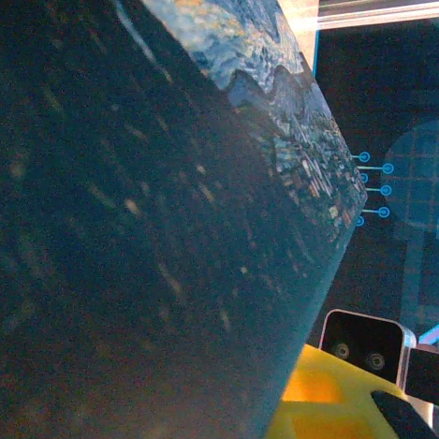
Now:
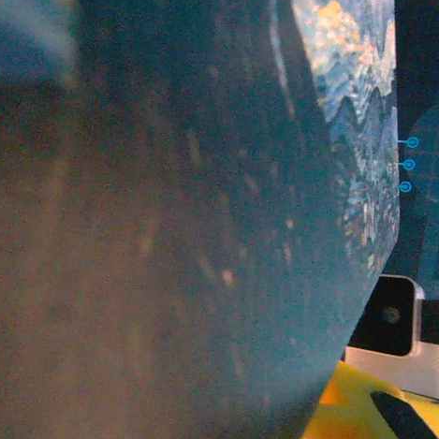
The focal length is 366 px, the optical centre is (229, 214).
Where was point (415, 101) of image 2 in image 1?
[387, 129]
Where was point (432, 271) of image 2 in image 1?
[416, 297]
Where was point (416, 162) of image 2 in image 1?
[392, 187]
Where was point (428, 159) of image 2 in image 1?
[404, 184]
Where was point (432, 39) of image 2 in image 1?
[399, 71]
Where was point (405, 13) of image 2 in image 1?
[372, 48]
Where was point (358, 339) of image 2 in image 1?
hidden
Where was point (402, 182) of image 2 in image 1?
[380, 208]
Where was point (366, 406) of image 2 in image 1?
on the gripper
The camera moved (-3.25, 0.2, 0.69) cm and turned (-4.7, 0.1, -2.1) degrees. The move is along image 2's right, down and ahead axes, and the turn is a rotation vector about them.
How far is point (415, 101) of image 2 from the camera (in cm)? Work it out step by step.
In image 1: (387, 129)
Lens distortion: small
Without the rotation = (387, 129) rotated by (4.7, -0.1, 2.1) degrees = (393, 103)
Shift in x = 393 - 415 = -22 px
Pixels from centre = 393 - 229 = 164 px
Depth = (focal length × move right - pixels from centre × move ahead) / shift = (366 × (-3.25) - 164 × 0.69) / (-22) = (-1189.5 - 113.16) / (-22) = -1302.66 / (-22) = 59.2 cm
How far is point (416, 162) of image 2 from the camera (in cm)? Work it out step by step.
In image 1: (392, 187)
Lens distortion: small
Without the rotation = (392, 187) rotated by (4.7, -0.1, 2.1) degrees = (394, 163)
Shift in x = 394 - 416 = -22 px
Pixels from centre = 394 - 229 = 165 px
Depth = (focal length × move right - pixels from centre × move ahead) / shift = (366 × (-3.25) - 165 × 0.69) / (-22) = (-1189.5 - 113.85) / (-22) = -1303.35 / (-22) = 59.2 cm
